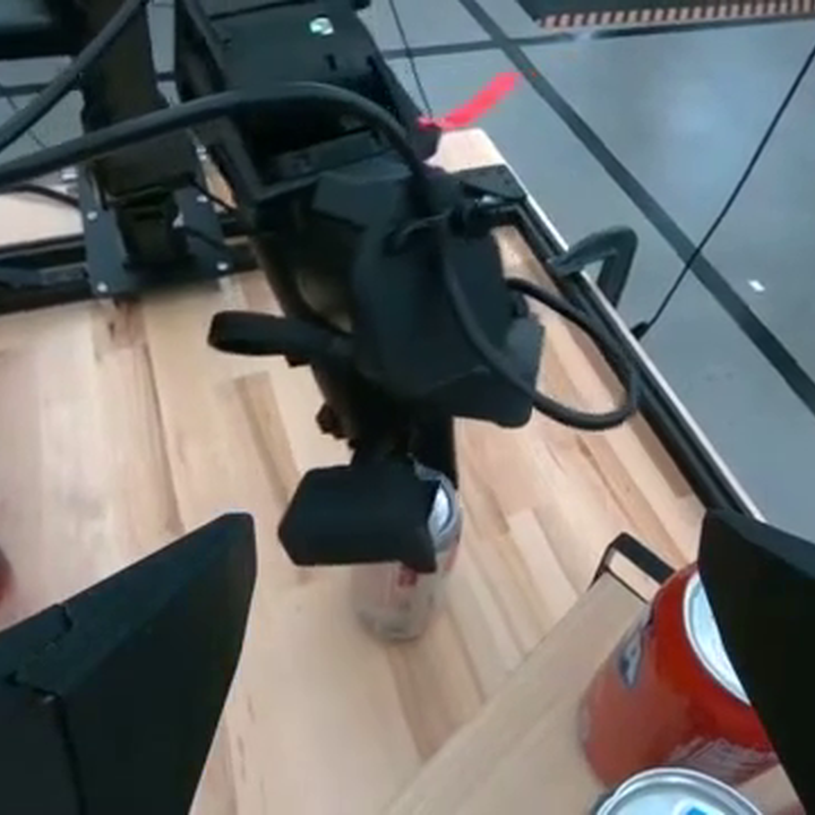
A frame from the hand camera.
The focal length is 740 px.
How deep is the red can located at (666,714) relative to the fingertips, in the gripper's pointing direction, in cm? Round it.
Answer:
Something like 9 centimetres.
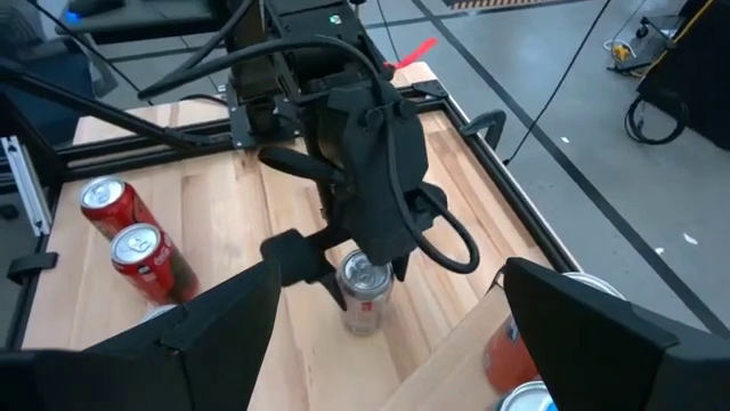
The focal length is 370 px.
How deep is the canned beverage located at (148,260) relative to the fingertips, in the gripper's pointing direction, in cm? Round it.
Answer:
Something like 27 centimetres.
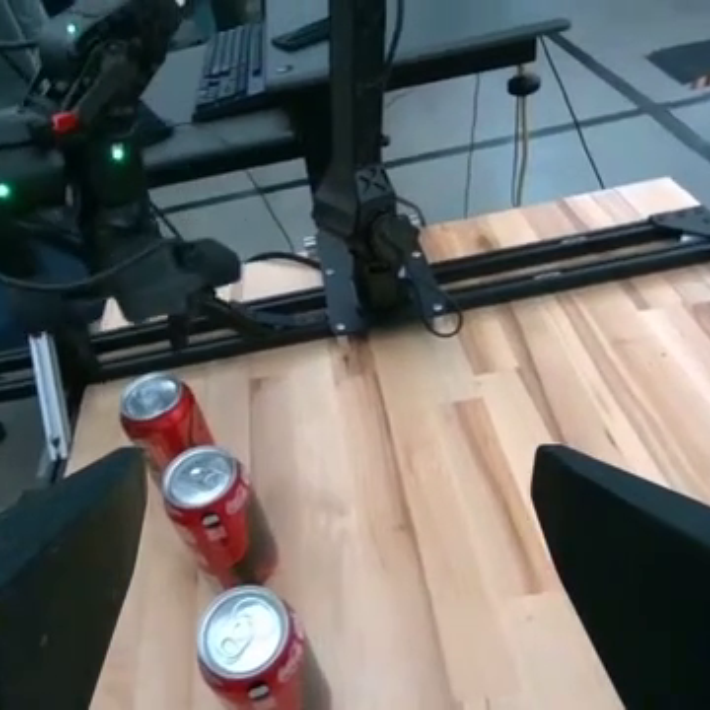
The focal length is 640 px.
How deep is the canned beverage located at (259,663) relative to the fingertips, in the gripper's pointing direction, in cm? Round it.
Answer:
Something like 17 centimetres.
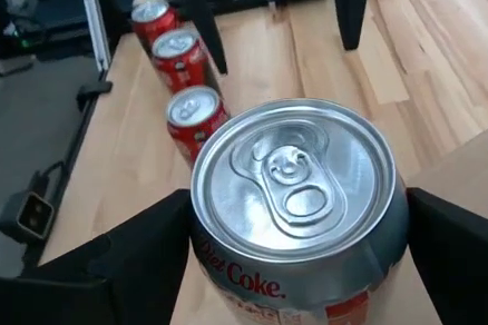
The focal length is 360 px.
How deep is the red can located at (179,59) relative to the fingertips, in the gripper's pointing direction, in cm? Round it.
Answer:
Something like 33 centimetres.
